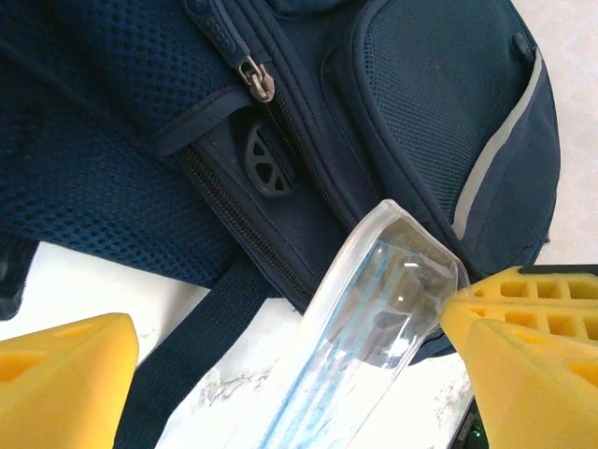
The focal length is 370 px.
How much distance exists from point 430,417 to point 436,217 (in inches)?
12.10

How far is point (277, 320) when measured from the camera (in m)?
0.219

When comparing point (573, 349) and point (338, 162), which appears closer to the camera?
point (573, 349)

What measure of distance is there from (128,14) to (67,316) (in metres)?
0.108

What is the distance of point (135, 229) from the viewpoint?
0.471 feet

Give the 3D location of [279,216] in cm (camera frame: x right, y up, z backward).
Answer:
(-0.7, 0.3, -14.8)

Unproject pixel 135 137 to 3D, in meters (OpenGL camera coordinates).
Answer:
(-0.061, 0.033, -0.139)

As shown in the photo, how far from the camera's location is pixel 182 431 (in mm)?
169

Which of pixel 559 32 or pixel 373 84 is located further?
pixel 559 32

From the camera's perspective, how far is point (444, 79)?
0.659 ft

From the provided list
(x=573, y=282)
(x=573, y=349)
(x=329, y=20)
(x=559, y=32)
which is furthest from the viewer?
(x=559, y=32)

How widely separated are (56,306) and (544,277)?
6.85 inches

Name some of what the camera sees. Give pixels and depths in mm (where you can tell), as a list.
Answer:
- packet (374, 319)
- black plastic buckle (266, 159): 140 mm
- backpack (420, 112): 174 mm

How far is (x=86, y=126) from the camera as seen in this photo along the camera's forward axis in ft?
0.436

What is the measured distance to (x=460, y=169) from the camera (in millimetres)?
192

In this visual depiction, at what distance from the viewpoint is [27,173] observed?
120 millimetres

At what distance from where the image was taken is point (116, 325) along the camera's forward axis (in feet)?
0.280

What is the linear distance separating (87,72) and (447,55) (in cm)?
18.5
